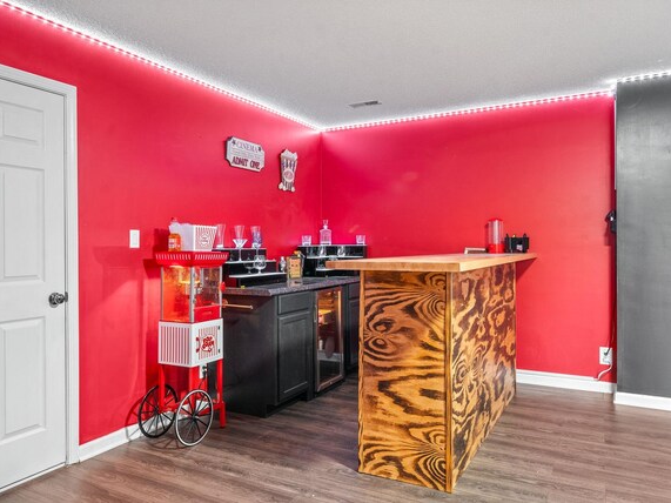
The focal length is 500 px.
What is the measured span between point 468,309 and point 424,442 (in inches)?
29.8

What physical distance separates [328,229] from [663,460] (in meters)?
3.69

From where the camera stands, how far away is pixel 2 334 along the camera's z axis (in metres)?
2.66

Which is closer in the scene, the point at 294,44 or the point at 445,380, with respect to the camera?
the point at 445,380

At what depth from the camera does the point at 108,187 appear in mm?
3209

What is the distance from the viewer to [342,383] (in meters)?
4.63

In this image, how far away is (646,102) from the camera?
4030 millimetres

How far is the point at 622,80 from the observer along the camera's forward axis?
4.08 metres

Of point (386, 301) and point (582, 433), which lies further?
point (582, 433)

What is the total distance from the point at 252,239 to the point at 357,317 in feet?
4.26

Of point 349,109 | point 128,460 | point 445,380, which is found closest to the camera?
point 445,380

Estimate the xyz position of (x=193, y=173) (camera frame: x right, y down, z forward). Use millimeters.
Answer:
(-1111, -610, 3903)

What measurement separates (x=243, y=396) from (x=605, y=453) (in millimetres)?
2481

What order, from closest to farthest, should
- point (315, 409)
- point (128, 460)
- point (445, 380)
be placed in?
point (445, 380)
point (128, 460)
point (315, 409)

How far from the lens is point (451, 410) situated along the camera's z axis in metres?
2.53

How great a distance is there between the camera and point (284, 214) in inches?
202

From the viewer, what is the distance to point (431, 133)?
5.15m

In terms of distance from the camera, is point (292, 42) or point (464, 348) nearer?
point (464, 348)

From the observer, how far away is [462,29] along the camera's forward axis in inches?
122

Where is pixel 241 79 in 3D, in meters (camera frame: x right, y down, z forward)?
(-0.75, -1.37, 3.99)

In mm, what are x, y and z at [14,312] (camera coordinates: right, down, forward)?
(-1741, 329, 2709)

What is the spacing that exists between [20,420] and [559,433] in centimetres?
336

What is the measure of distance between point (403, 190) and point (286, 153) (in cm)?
130
